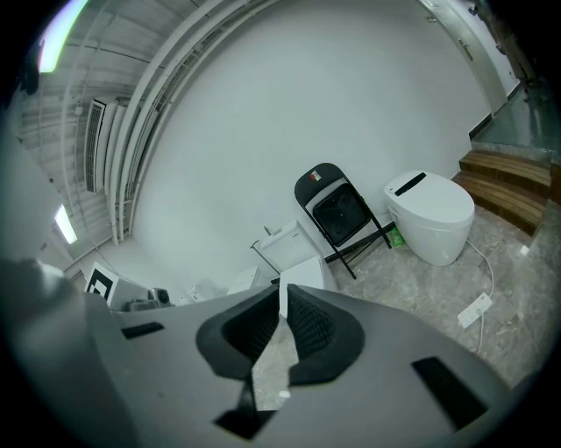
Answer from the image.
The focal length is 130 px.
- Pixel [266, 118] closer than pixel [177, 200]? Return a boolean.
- true
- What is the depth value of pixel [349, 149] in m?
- I'd estimate 0.965 metres.
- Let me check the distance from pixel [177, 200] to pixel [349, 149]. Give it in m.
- Roughly 2.041 metres in a straight line.
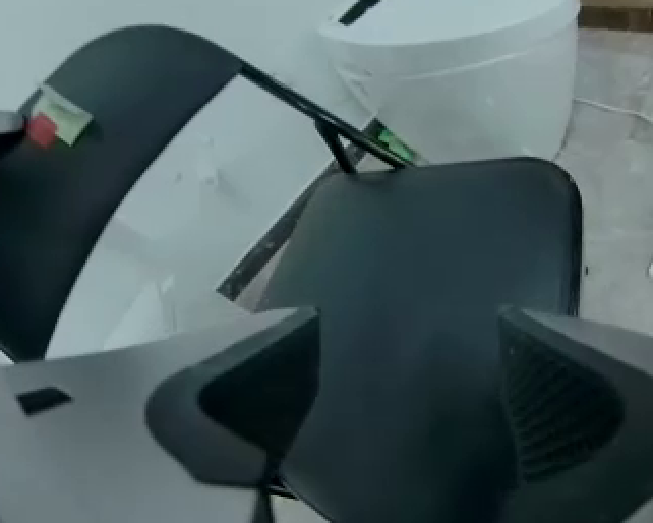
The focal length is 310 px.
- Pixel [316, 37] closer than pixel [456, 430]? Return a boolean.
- false
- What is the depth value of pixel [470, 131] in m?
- I'd estimate 0.580 metres.
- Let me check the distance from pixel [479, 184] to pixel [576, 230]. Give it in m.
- Roughly 0.114 metres in a straight line.
